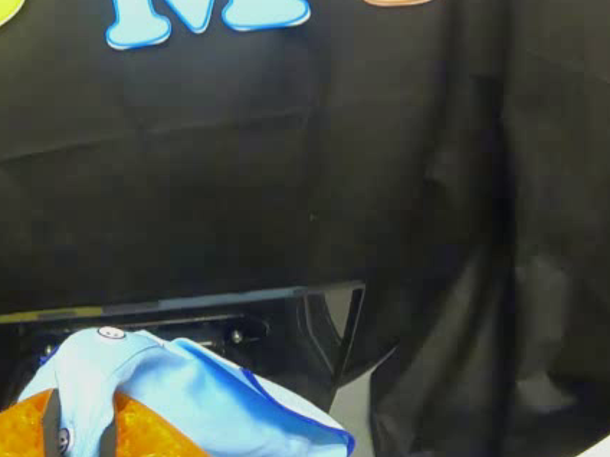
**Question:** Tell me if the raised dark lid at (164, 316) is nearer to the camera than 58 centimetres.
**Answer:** Yes.

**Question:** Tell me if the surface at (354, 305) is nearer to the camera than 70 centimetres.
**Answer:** Yes.

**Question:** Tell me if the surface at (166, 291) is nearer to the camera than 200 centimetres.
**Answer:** Yes.

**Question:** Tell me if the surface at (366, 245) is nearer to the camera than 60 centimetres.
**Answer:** No.

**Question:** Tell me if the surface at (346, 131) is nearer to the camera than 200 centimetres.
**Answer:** Yes.

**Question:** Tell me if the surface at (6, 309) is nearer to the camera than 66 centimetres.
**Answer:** No.

